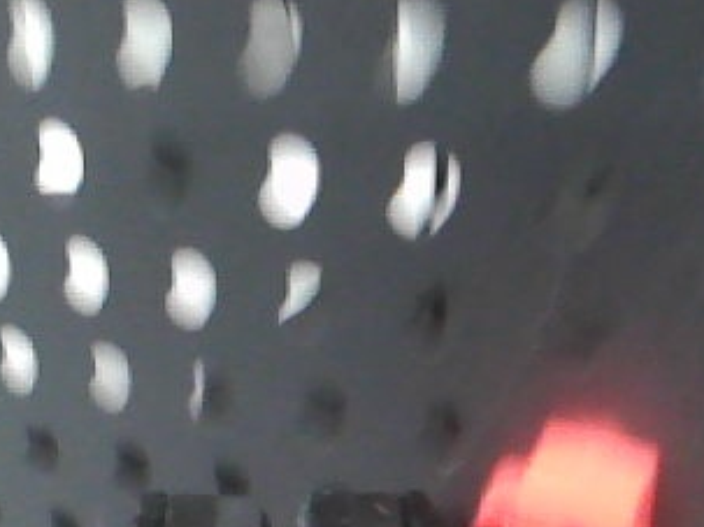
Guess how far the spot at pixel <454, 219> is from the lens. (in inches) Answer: Roughly 5.2 in from the viewpoint.
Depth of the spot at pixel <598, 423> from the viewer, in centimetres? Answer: The camera is 13.7 cm from the spot at pixel <598, 423>.
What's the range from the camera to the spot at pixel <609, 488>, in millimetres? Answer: It's roughly 136 mm from the lens.
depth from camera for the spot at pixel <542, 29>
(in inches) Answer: Roughly 4.7 in.
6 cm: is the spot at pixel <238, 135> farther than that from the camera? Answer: Yes
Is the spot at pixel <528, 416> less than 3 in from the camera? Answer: No
